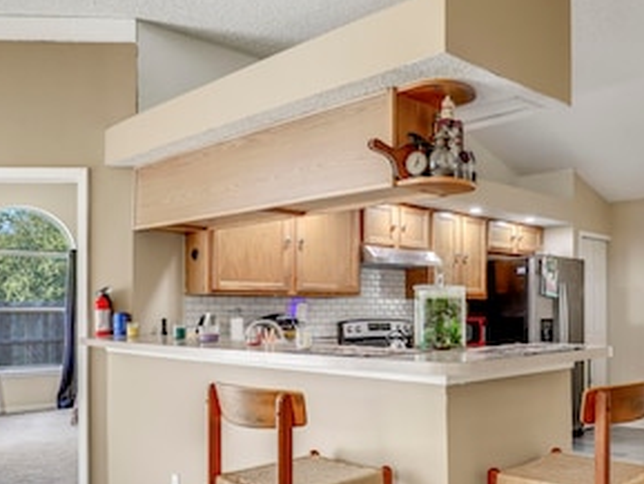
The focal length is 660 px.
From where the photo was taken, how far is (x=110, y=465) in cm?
427

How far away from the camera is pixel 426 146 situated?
2646 millimetres

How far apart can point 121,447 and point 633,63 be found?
4266 millimetres

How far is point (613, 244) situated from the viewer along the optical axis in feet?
22.5

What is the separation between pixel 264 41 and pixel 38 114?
4.74 ft

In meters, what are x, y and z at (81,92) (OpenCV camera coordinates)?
(-1.40, -0.88, 4.57)

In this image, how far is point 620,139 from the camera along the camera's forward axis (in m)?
5.73

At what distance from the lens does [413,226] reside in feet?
18.4

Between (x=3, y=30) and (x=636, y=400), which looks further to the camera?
(x=3, y=30)

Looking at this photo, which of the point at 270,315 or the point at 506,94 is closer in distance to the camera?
the point at 506,94

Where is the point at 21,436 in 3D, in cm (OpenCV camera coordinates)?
(-286, 195, 717)

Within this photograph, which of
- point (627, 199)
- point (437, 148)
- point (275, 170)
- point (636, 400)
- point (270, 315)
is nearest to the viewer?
point (636, 400)

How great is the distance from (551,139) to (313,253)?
2.74 m

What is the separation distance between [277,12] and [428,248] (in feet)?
7.63

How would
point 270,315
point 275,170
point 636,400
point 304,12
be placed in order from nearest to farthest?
point 636,400, point 275,170, point 304,12, point 270,315

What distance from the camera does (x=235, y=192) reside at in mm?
3596

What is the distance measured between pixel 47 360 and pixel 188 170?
6.12 m

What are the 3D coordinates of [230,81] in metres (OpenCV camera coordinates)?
(-0.39, -0.75, 3.39)

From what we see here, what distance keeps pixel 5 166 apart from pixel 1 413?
5.02m

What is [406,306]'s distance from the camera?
5.94 meters

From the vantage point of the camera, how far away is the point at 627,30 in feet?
13.1

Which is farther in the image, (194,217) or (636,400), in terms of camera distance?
(194,217)

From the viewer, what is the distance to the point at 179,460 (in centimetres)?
358
